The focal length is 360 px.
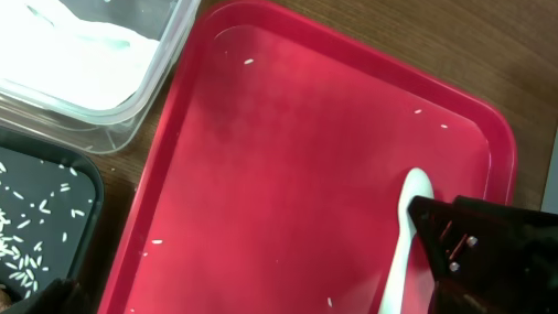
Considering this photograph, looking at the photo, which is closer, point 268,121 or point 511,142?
point 268,121

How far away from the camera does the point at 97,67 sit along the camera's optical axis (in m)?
0.213

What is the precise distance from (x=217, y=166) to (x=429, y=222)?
0.157m

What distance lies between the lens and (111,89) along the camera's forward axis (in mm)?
211

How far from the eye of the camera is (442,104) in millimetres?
325

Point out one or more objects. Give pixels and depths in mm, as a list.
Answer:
- spoon [397, 270]: 295 mm

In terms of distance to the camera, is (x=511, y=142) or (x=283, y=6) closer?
(x=283, y=6)

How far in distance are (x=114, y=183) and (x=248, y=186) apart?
92mm

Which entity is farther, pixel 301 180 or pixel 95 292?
pixel 301 180

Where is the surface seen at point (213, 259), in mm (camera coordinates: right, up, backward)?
(-46, -72, -245)

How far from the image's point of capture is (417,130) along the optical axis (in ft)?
1.035

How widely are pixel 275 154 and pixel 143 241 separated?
111mm

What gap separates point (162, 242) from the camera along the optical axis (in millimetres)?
235

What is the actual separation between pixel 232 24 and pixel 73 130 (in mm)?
134

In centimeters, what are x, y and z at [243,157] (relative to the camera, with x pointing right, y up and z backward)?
(-2.6, 0.0, -26.0)

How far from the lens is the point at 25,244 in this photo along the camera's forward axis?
0.206 m

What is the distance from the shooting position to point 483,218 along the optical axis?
0.215 m

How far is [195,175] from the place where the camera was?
24.7 centimetres
